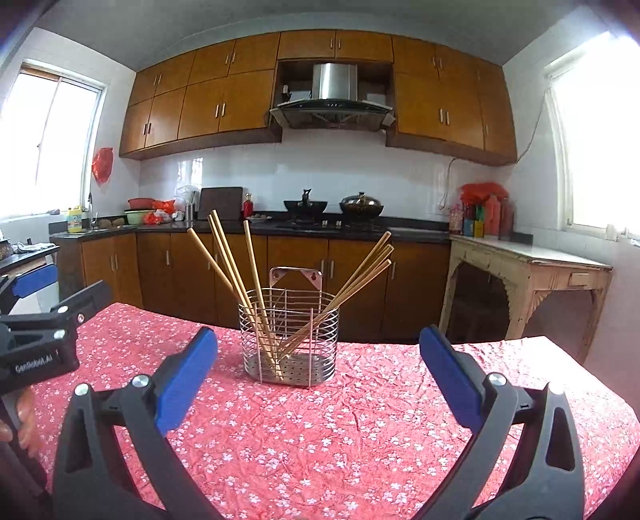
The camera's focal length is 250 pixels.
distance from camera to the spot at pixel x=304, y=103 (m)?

1.38 m.

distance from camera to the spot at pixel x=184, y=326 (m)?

0.47 m.

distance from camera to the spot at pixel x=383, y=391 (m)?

0.33 m.

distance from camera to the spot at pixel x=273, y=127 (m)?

1.60 m.

